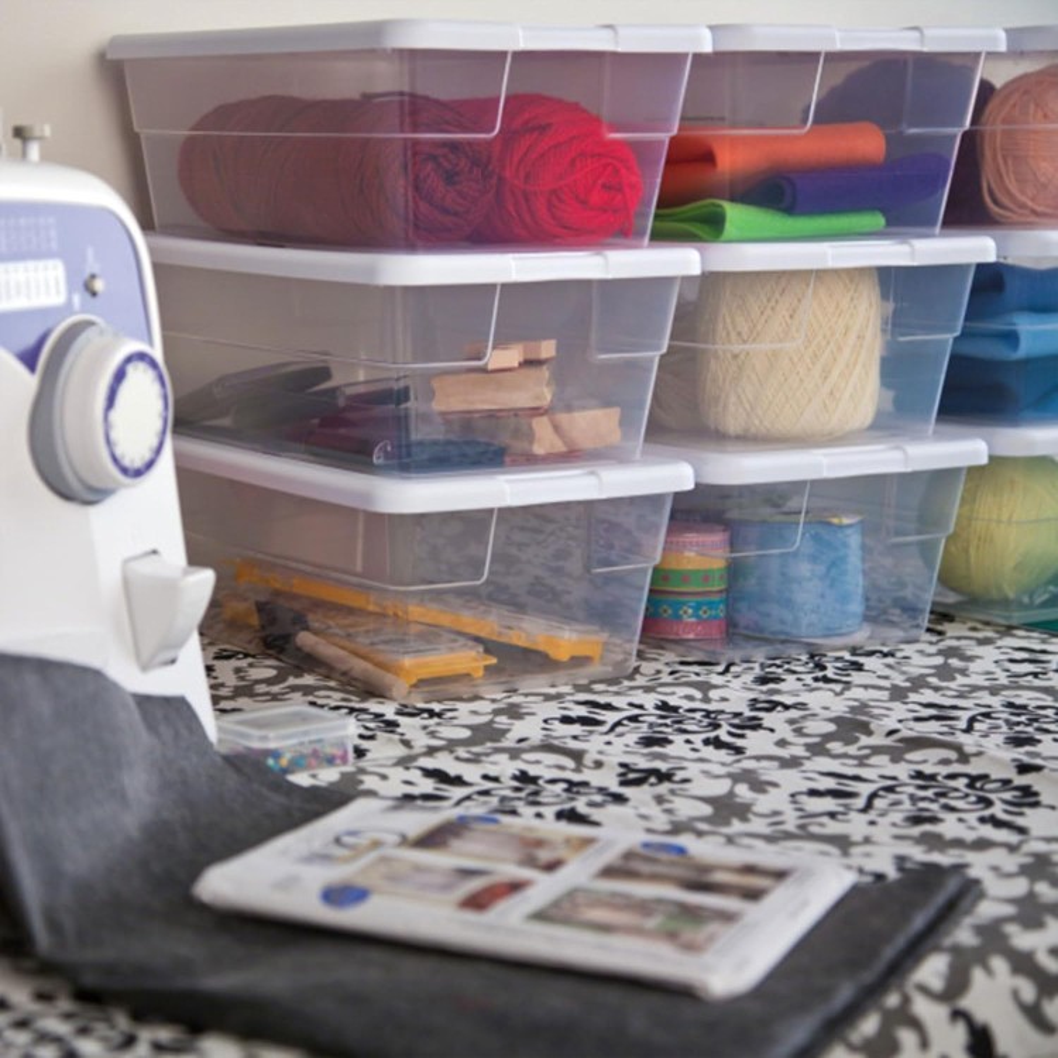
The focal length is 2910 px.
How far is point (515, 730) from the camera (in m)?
1.605
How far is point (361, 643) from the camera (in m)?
1.697
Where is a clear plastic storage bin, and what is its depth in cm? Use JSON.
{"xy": [408, 130], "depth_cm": 162.5}
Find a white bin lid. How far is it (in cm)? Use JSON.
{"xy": [406, 40], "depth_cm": 159.1}
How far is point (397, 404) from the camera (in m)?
1.661
